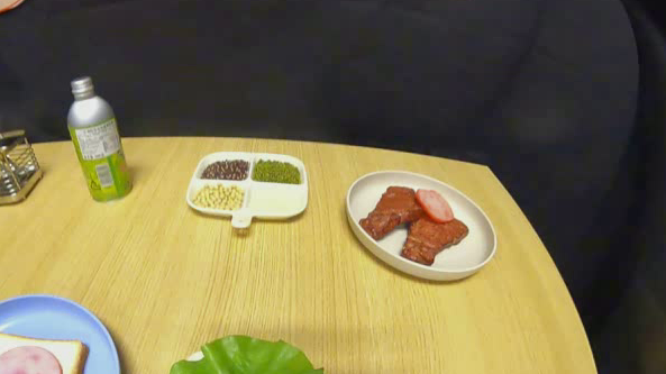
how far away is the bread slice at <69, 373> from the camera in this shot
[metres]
It's 0.198 m away.
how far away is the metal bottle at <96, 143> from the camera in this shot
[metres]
It's 0.391 m away.
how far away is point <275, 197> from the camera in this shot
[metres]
It's 0.471 m away.
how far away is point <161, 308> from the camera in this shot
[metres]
It's 0.308 m away.
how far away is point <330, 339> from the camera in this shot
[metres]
It's 0.311 m away.
